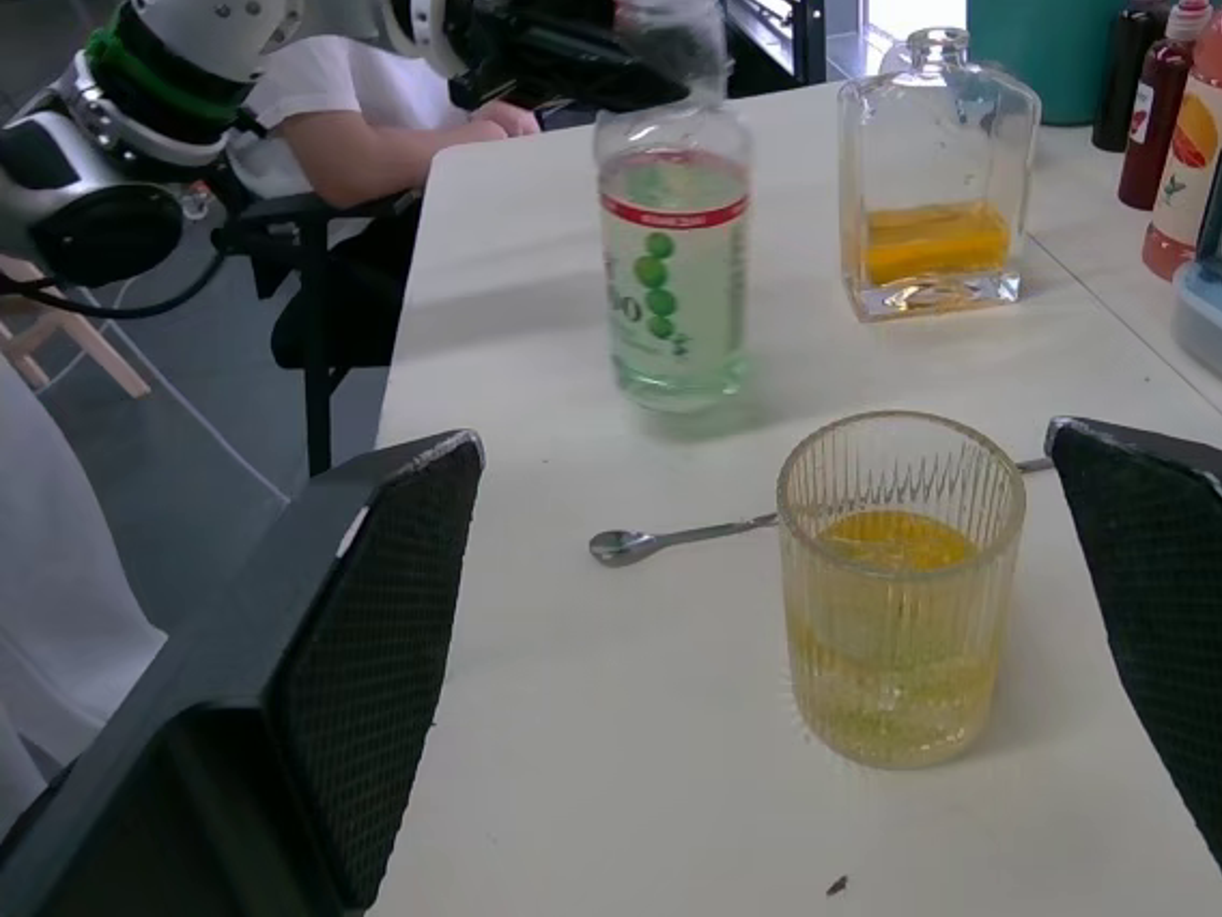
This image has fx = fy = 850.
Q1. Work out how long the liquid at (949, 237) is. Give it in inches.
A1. Approximately 2.9 inches

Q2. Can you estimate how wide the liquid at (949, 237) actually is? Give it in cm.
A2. Approximately 3.5 centimetres

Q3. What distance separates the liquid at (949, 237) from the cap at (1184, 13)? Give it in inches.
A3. Approximately 7.9 inches

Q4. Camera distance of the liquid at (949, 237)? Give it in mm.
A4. Approximately 435 millimetres

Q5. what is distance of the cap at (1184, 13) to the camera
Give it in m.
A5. Approximately 0.468 metres

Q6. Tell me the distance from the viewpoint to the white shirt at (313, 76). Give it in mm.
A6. Approximately 935 millimetres

